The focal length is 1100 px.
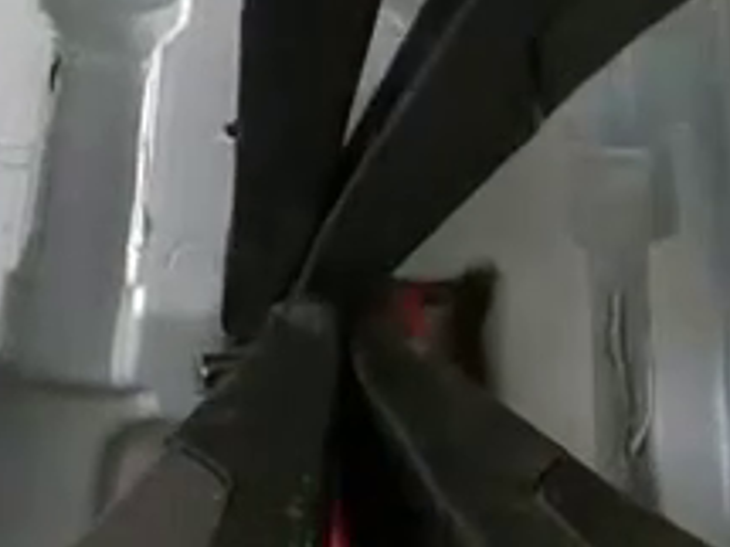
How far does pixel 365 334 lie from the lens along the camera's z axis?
0.325 ft

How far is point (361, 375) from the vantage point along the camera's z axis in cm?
9.2

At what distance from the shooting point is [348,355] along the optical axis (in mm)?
96

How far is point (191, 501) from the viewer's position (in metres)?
0.07
